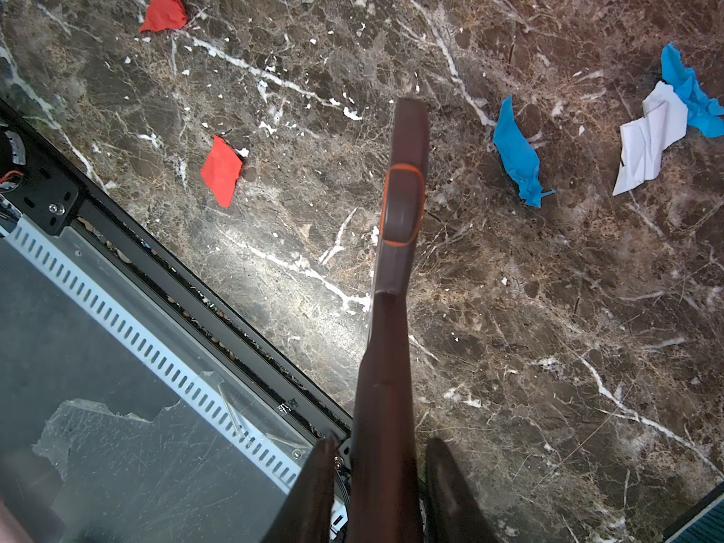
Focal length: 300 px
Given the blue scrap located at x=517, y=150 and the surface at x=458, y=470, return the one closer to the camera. the surface at x=458, y=470
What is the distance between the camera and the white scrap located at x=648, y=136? 0.278 metres
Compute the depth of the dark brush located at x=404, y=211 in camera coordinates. 0.123 metres
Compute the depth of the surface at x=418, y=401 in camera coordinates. 0.347 metres
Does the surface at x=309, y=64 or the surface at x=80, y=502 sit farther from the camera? the surface at x=80, y=502
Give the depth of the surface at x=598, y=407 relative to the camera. 0.318 metres
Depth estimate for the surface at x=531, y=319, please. 0.321 metres
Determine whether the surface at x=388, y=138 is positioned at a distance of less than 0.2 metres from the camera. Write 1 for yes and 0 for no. 0
